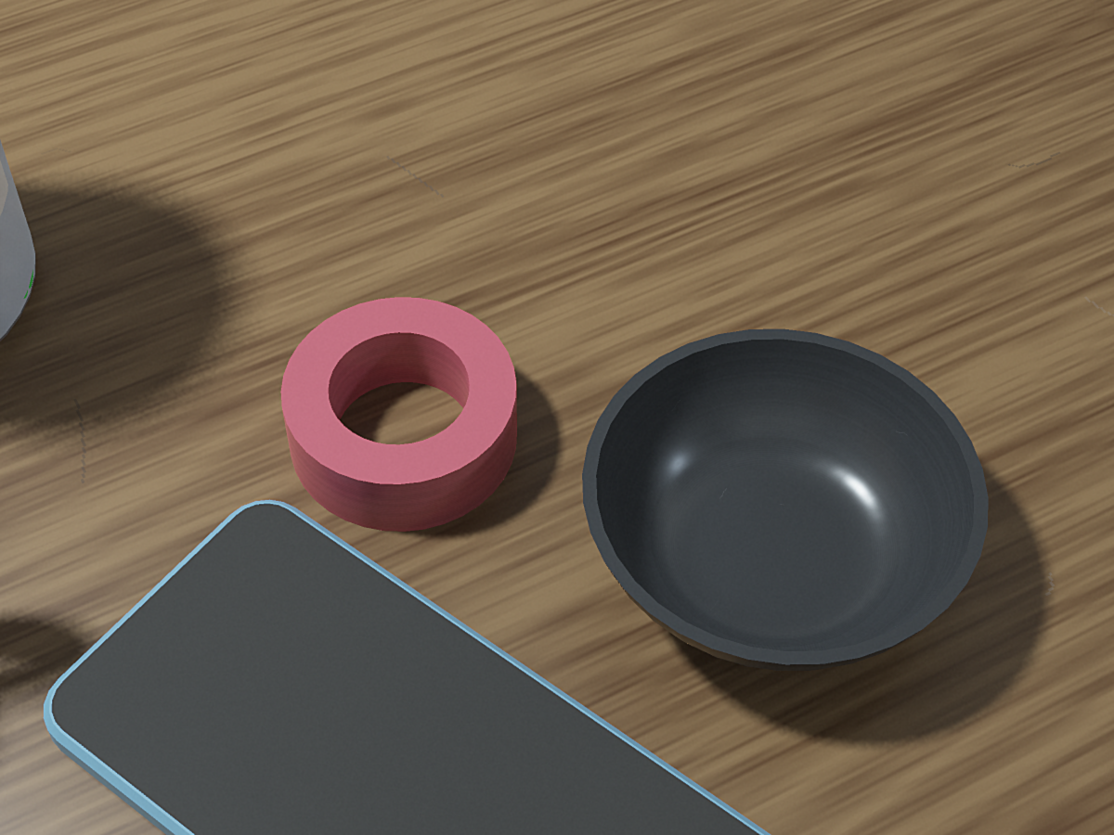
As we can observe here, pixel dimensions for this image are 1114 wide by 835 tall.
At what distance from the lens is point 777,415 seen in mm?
437

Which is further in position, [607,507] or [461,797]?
[607,507]

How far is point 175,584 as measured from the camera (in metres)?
0.412

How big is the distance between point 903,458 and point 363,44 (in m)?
0.199

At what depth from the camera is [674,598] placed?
411 mm

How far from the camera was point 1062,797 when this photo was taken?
393 millimetres

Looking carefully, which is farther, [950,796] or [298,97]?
[298,97]

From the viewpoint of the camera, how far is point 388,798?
382 millimetres

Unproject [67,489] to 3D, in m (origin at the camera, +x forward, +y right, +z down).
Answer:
(0.436, -0.112, 0.017)

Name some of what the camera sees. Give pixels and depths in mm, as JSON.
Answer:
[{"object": "bowl", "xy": [784, 498], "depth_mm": 431}]

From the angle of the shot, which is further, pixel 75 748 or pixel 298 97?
pixel 298 97

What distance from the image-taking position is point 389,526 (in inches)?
16.87

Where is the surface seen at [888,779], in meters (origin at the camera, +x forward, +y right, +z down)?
(0.395, 0.069, 0.075)

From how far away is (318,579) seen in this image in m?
0.413

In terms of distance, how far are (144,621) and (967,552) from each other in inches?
6.88

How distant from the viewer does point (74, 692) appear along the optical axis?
15.59 inches

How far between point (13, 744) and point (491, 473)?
11.8 cm

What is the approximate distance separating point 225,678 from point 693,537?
107mm
